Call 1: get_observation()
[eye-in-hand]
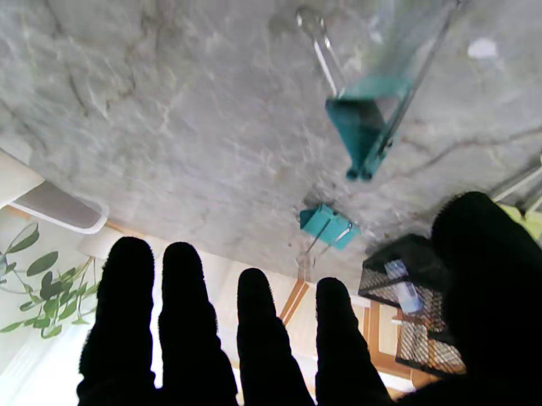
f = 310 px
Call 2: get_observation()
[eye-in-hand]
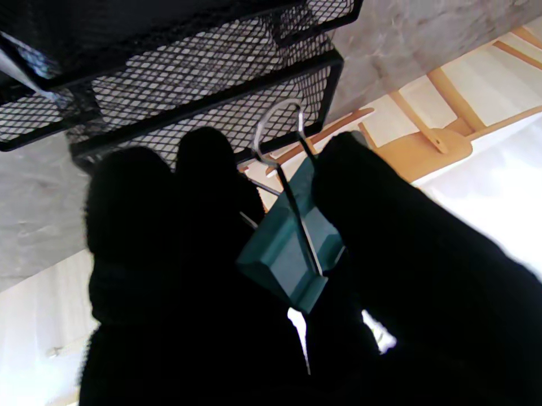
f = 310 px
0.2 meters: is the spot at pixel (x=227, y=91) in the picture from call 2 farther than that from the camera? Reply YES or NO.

NO

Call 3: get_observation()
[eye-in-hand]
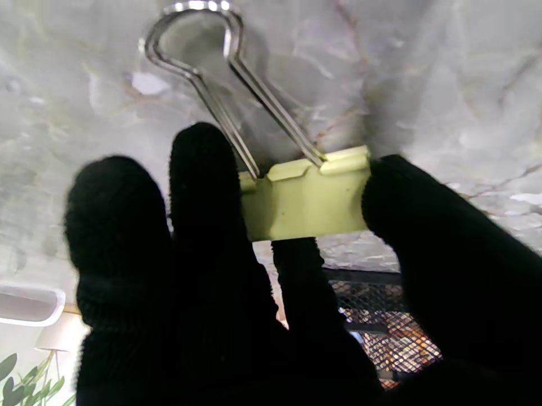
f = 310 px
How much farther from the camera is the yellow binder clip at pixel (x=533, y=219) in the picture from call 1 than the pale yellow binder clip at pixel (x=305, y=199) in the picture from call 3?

0.056 meters

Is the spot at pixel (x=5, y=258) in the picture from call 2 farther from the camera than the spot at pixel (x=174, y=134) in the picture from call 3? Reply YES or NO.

YES

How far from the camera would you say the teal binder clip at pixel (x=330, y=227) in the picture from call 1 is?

about 0.259 meters

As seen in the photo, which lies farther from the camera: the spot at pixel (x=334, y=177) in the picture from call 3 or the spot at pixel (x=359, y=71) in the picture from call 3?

the spot at pixel (x=334, y=177) in the picture from call 3

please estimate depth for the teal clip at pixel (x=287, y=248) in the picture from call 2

about 0.095 meters

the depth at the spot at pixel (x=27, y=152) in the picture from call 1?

about 0.374 meters

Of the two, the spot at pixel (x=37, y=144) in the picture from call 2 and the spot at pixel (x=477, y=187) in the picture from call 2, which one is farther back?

the spot at pixel (x=477, y=187) in the picture from call 2

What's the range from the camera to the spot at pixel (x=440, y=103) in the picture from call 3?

about 0.077 meters

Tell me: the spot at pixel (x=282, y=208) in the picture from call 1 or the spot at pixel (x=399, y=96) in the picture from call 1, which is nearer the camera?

the spot at pixel (x=399, y=96) in the picture from call 1

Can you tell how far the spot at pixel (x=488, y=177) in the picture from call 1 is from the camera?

about 0.158 meters

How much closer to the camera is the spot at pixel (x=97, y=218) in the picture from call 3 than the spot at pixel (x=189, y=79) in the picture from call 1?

0.098 meters

